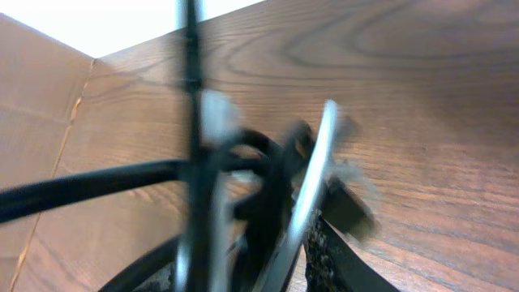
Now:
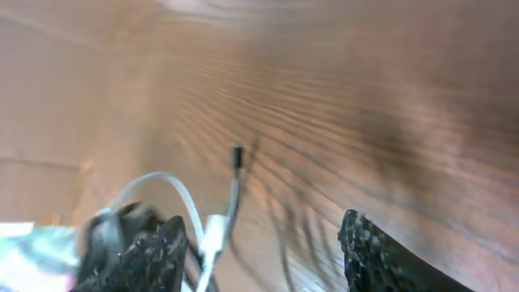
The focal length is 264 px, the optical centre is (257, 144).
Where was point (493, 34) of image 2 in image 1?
[475, 109]
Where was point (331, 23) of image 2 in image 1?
[344, 98]
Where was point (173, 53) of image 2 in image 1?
[160, 120]
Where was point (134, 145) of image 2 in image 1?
[113, 219]
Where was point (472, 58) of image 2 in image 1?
[467, 124]
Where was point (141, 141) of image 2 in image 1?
[124, 213]
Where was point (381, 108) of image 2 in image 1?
[408, 161]
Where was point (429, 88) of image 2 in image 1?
[442, 145]
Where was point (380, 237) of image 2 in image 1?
on the gripper
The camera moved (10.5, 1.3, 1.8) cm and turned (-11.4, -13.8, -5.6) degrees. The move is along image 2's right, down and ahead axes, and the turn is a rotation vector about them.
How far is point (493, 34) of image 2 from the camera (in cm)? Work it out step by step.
Match in image 1: (475, 109)
Lens distortion: small
Without the rotation = (475, 109) rotated by (11.4, 13.8, 5.6) degrees = (635, 67)
Shift in x = 635 - 493 = 142 px
Pixels from centre = 635 - 257 = 378 px
Depth = (focal length × move right - pixels from centre × move ahead) / shift = (264 × 10.5 - 378 × 1.8) / 142 = (2772 - 680.4) / 142 = 2091.6 / 142 = 14.7 cm
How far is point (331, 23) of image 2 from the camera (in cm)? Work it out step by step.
Match in image 1: (344, 98)
Lens distortion: small
Without the rotation = (344, 98) rotated by (11.4, 13.8, 5.6) degrees = (438, 45)
Shift in x = 438 - 331 = 107 px
Pixels from centre = 438 - 257 = 181 px
Depth = (focal length × move right - pixels from centre × move ahead) / shift = (264 × 10.5 - 181 × 1.8) / 107 = (2772 - 325.8) / 107 = 2446.2 / 107 = 22.9 cm
